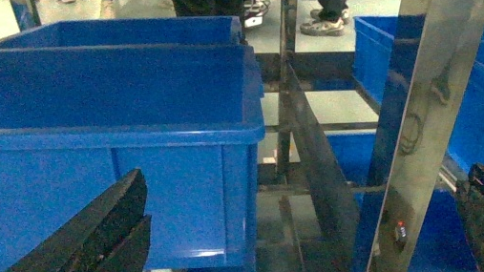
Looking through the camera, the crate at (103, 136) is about 328mm away.
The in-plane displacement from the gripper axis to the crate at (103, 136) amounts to 152mm to the left and 133mm down.
